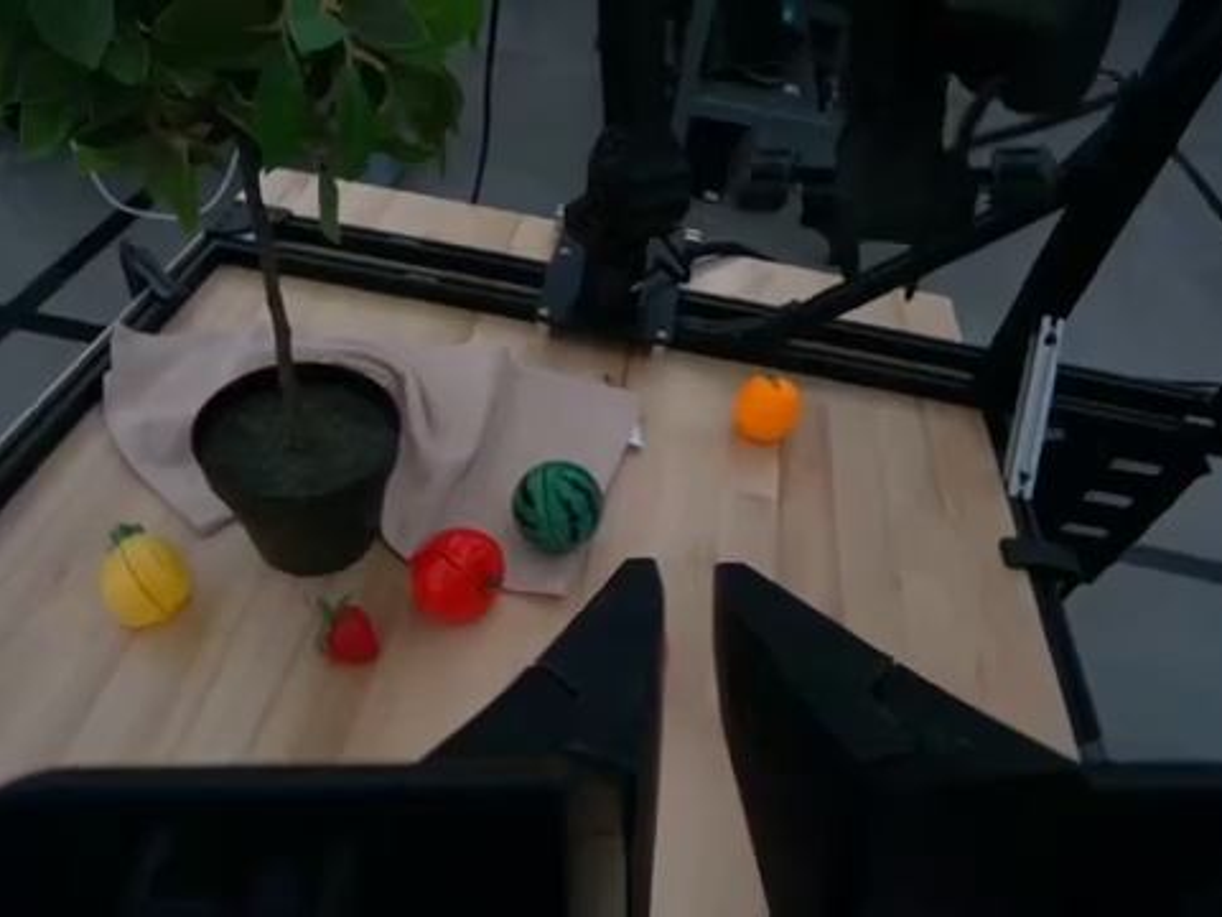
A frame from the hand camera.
> If fog creeps into the image from the top edge, which of the red fruit near (459, 569) or the potted plant near (344, 92) is swallowed first?
The potted plant
> If the photo were rotated 180 degrees, which side of the yellow fruit near (141, 576) would the potted plant near (344, 92) be on, left or right?
Left
> With scissors working down from the picture's top, which of the red fruit near (459, 569) or the potted plant near (344, 92) do they reach first?
The potted plant
> After an up-down flip of the picture, where would the yellow fruit near (141, 576) sit relative to the small strawberry near (350, 645): left or right?
Left
> If you ran np.flipud on the photo, which side would the potted plant near (344, 92) appear on, left or right?
Left
